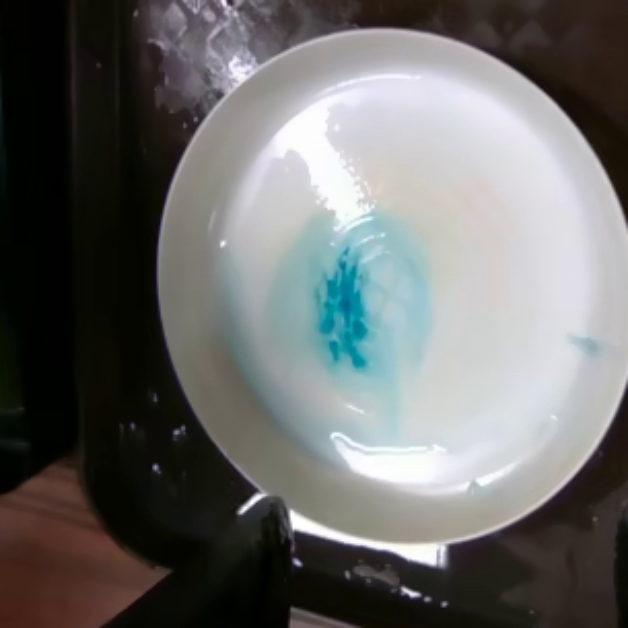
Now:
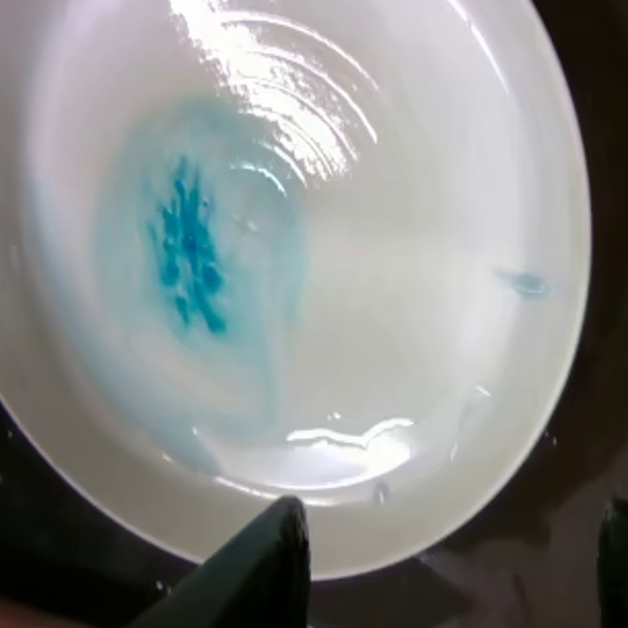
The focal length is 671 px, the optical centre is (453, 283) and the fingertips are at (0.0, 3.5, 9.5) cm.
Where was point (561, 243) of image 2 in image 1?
[616, 320]
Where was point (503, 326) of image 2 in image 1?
[571, 373]
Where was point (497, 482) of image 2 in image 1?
[558, 484]
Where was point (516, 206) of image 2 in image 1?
[586, 293]
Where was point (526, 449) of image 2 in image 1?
[582, 461]
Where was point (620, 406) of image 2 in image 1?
out of view
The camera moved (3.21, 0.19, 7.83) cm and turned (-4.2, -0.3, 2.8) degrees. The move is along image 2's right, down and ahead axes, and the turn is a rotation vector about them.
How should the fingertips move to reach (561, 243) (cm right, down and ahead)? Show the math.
In image 1: (616, 320)
Lens distortion: small
Without the rotation = (616, 320) rotated by (4.2, 0.3, -2.8) degrees = (620, 263)
Disparity in x = 620 - 561 = 59 px
Pixels from centre = 620 - 453 = 167 px
Depth = (focal length * move right - pixels from centre * move ahead) / disparity = (671 * 3.21 - 167 * 7.83) / 59 = (2153.91 - 1307.61) / 59 = 846.3 / 59 = 14.3 cm
Right of the camera = (x - centre x) * depth / focal length = (561 - 453) * 14.3 / 671 = 2.3 cm
Down from the camera = (y - centre y) * depth / focal length = (243 - 283) * 14.3 / 671 = -0.9 cm
Offset = (right, down, depth) - fingertips = (2.3, -0.9, 14.3) - (0.0, 3.5, 9.5) = (2.3, -4.4, 4.8) cm
Is that point where the fingertips would close? no
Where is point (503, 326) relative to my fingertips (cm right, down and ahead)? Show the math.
In image 1: (571, 373)
Lens distortion: small
Without the rotation = (571, 373) rotated by (4.2, 0.3, -2.8) degrees = (577, 318)
Disparity in x = 577 - 503 = 74 px
Pixels from centre = 577 - 453 = 124 px
Depth = (focal length * move right - pixels from centre * move ahead) / disparity = (671 * 3.21 - 124 * 7.83) / 74 = (2153.91 - 970.92) / 74 = 1182.99 / 74 = 16.0 cm
Right of the camera = (x - centre x) * depth / focal length = (503 - 453) * 16.0 / 671 = 1.2 cm
Down from the camera = (y - centre y) * depth / focal length = (326 - 283) * 16.0 / 671 = 1.0 cm
Offset = (right, down, depth) - fingertips = (1.2, 1.0, 16.0) - (0.0, 3.5, 9.5) = (1.2, -2.5, 6.5) cm
Is that point where the fingertips would close? no
